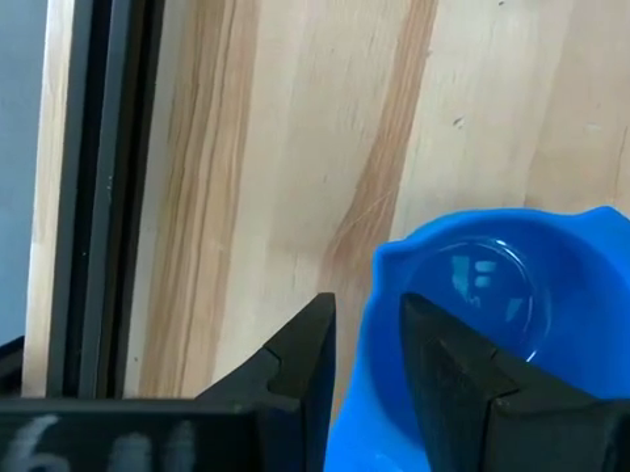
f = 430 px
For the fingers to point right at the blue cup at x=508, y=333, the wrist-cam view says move down.
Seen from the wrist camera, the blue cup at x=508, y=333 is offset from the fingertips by five centimetres right.
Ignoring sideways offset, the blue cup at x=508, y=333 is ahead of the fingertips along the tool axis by three centimetres.
